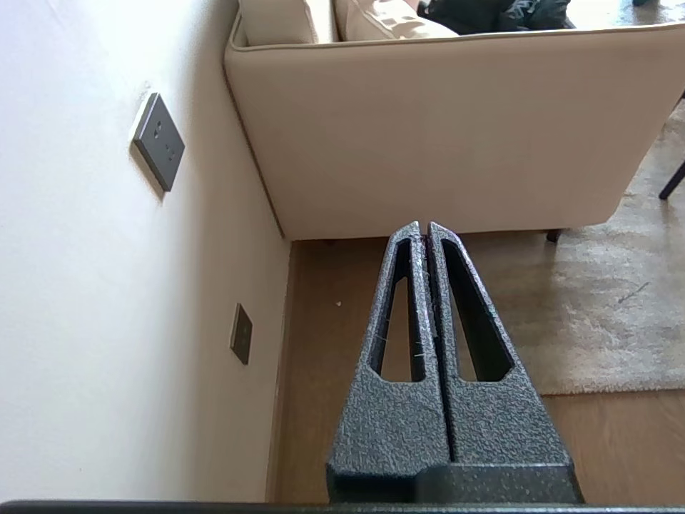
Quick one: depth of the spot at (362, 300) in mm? 1264 millimeters
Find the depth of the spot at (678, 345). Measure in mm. 1083 millimeters
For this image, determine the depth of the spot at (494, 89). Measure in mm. 825 millimeters
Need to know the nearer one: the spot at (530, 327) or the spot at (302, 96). the spot at (302, 96)
